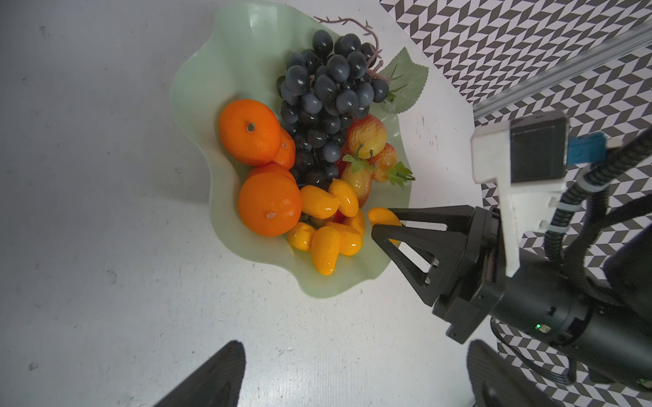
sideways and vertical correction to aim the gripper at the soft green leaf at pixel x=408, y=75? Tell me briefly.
Adjust 6.3 cm to the right and 10.2 cm up.

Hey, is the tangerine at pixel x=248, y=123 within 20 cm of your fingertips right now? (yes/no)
yes

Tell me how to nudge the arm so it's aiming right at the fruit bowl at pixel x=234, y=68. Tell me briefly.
Slide 7.8 cm to the left and 10.3 cm up.

